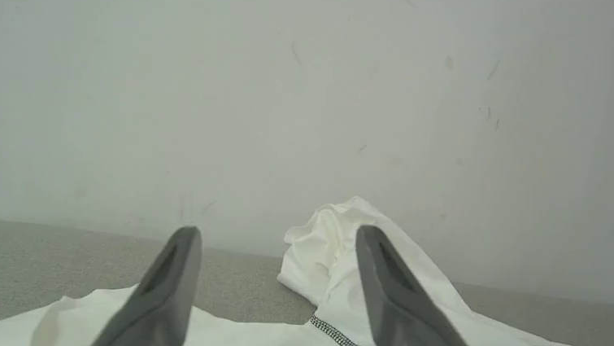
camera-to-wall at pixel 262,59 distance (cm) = 50.6
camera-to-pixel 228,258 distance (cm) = 42.9
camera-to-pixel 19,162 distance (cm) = 51.7
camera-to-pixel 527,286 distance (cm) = 66.9
